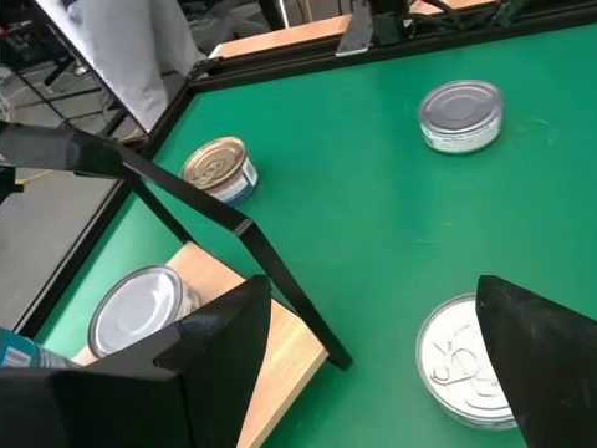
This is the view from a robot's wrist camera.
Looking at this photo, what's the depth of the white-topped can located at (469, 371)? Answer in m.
The depth is 0.250 m.
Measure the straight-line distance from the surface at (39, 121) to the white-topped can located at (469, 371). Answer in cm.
376.5 cm
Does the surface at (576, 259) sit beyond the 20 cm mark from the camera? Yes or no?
yes
